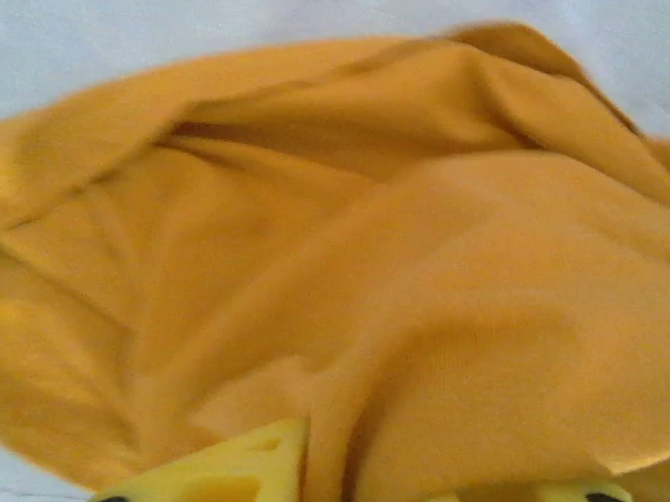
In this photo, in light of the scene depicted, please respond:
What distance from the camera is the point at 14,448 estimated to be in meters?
0.192

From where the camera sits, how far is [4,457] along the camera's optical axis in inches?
7.60

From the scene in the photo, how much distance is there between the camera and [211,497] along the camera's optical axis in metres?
0.070

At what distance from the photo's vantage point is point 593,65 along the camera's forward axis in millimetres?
268

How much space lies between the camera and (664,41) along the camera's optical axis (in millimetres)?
279

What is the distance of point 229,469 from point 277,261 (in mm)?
136

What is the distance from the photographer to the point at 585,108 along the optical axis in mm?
219

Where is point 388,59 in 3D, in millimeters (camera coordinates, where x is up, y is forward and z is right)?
(81, 214, 23)

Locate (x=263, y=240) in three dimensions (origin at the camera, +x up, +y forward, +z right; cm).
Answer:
(0.5, 21.1, -2.9)

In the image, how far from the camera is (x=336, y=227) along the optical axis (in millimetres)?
205

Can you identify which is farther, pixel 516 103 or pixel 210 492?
pixel 516 103

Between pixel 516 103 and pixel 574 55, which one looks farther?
pixel 574 55

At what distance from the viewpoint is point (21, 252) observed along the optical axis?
0.647ft

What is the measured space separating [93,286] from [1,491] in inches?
3.24

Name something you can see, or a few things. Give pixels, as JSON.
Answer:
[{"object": "t-shirt", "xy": [461, 264]}]

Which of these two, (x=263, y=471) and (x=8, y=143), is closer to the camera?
(x=263, y=471)

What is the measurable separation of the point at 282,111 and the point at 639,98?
200 millimetres

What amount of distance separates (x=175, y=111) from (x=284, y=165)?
0.048 meters
